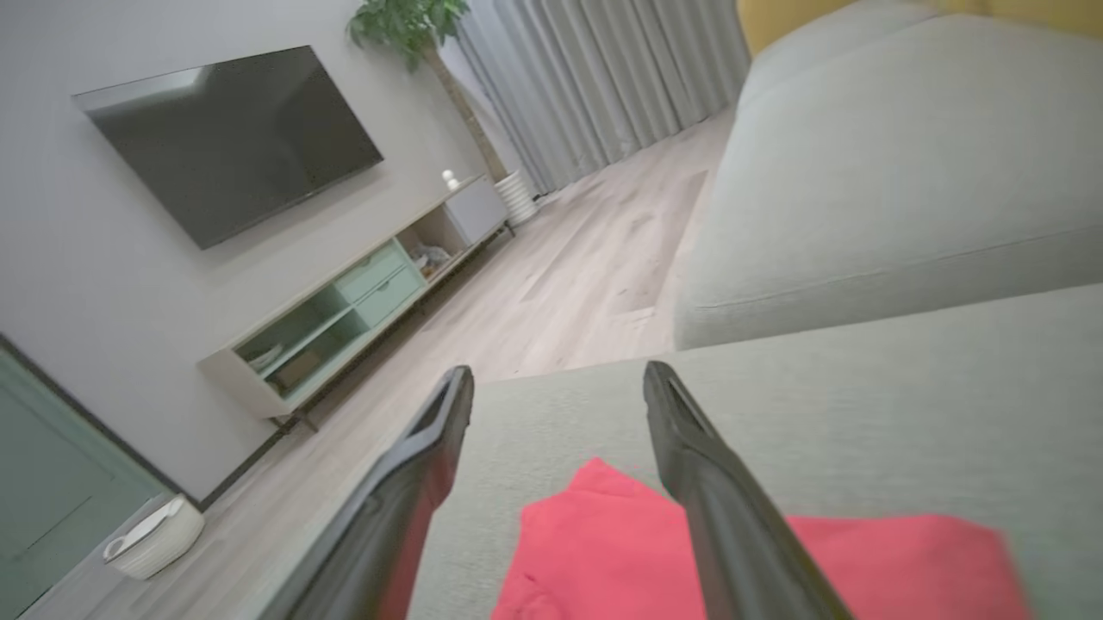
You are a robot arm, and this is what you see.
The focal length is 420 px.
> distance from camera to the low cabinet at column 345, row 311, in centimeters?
203.3 cm.
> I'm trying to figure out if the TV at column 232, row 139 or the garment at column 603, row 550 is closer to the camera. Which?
The garment.
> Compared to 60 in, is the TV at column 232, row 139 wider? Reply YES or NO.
NO.
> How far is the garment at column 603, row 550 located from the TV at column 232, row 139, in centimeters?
253.1 cm.
